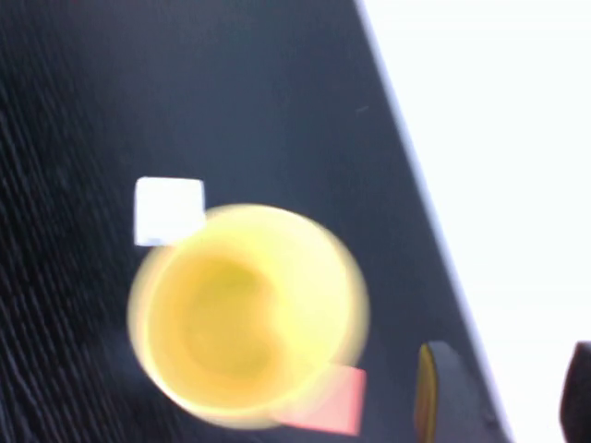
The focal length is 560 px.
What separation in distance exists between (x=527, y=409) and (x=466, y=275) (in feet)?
0.314

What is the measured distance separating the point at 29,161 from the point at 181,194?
8.2 cm

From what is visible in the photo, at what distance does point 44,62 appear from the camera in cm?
31.6

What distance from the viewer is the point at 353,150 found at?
1.212ft

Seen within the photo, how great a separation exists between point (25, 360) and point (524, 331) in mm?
309

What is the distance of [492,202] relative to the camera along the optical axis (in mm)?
395

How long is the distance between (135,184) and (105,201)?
0.062 ft

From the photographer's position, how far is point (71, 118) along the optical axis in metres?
0.315

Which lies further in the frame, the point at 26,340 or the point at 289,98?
the point at 289,98

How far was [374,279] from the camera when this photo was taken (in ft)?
1.166

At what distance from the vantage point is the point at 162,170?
1.065 feet

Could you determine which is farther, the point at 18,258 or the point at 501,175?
the point at 501,175

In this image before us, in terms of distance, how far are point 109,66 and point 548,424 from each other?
0.360 meters

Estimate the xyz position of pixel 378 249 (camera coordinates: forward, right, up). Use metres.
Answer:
(0.361, 0.058, -0.014)

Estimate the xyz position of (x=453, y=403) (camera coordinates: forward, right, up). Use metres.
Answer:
(0.093, 0.027, -0.029)

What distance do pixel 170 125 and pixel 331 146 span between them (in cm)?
10.4

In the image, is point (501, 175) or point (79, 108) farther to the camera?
point (501, 175)

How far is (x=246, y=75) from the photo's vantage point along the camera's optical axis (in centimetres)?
35.5

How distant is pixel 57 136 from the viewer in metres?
0.310

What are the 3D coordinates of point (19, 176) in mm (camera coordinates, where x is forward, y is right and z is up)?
(300, -143, 27)

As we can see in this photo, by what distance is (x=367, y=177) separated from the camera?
1.211ft
